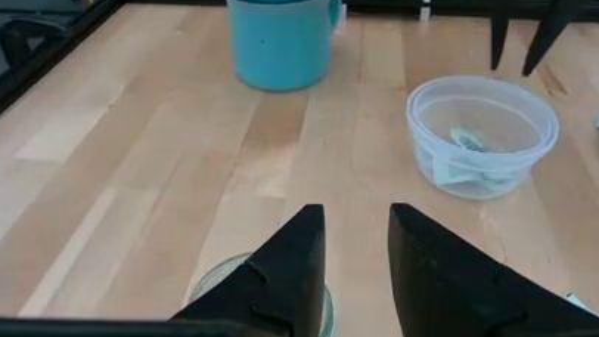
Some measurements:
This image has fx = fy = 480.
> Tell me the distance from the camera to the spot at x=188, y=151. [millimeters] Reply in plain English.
405 millimetres from the camera.
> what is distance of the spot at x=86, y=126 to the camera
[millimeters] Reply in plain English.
It's 434 millimetres away.
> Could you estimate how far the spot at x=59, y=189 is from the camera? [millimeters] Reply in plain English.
369 millimetres from the camera.
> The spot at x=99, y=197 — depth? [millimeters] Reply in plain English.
About 362 millimetres.
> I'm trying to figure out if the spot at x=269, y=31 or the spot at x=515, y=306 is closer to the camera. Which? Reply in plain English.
It looks like the spot at x=515, y=306 is nearer.
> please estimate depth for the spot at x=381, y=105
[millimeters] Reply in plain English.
Roughly 456 millimetres.
